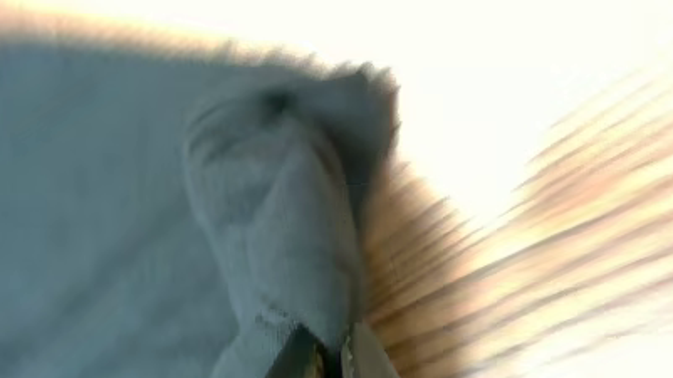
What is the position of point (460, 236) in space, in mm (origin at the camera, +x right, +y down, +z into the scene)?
(41, 15, 182)

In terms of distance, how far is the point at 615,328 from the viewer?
0.173 meters

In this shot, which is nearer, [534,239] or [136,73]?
[534,239]

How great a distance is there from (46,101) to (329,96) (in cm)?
12.1

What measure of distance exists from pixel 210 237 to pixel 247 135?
3.8cm

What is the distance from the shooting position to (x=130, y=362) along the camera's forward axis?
0.690 feet

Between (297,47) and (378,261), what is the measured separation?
80 millimetres

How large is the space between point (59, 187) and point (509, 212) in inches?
6.75

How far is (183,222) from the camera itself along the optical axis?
197mm

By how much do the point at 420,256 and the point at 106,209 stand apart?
0.121 metres

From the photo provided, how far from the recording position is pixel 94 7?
21.3 centimetres

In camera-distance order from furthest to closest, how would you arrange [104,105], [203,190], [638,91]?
1. [104,105]
2. [203,190]
3. [638,91]

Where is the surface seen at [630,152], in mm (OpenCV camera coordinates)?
(90, -11, 166)

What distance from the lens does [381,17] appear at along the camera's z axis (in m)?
0.182

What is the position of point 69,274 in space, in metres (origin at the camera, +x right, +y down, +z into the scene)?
(-0.108, 0.034, 0.221)

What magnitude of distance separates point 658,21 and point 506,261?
3.42 inches

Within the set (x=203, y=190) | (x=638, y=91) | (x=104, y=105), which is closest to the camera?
(x=638, y=91)

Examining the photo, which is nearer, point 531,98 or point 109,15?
point 531,98

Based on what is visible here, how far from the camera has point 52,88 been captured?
217 mm

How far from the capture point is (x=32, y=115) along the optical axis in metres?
0.220

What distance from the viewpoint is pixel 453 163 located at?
181mm

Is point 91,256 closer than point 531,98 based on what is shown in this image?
No

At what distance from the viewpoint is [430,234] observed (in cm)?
18.5
